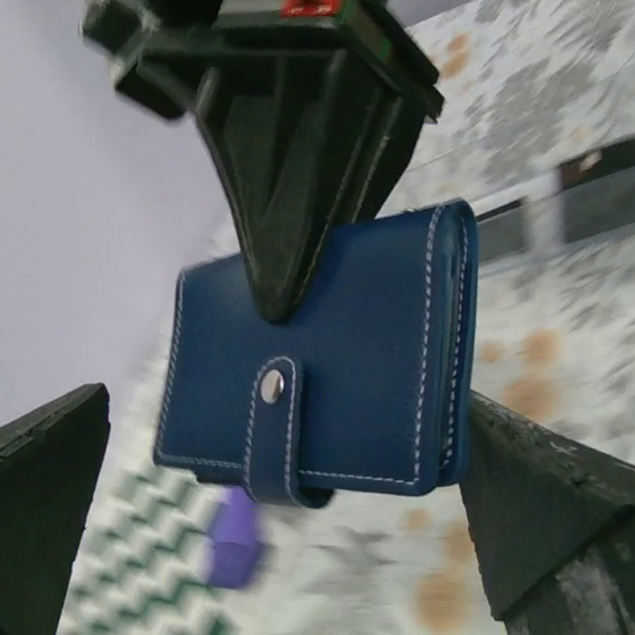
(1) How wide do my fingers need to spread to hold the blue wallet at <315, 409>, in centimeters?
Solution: 7.2 cm
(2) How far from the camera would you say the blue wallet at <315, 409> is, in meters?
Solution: 0.157 m
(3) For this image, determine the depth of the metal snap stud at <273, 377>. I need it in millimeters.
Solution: 167 mm
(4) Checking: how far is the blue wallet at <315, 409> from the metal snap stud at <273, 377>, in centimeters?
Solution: 1.7 cm
